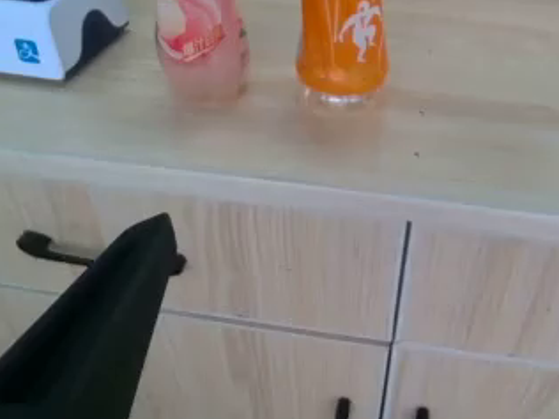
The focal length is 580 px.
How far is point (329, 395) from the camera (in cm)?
54.8
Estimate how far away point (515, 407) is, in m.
0.52
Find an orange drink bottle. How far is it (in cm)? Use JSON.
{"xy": [340, 16], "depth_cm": 37.9}
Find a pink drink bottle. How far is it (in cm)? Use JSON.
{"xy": [195, 16], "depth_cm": 38.4}
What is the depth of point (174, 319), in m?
0.49
